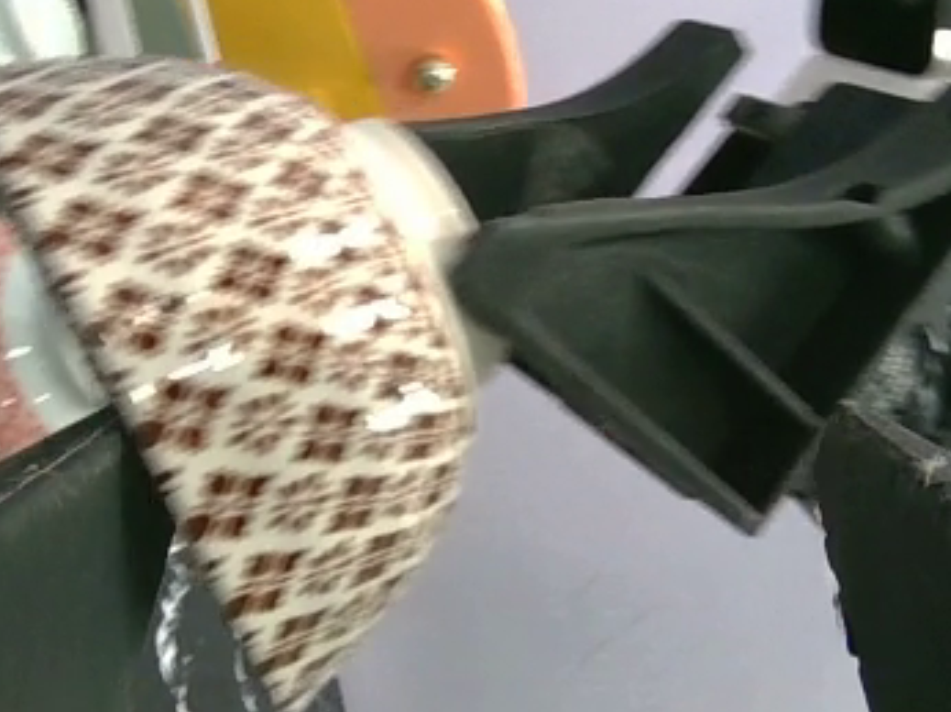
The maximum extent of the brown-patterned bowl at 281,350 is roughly 8.4 cm.
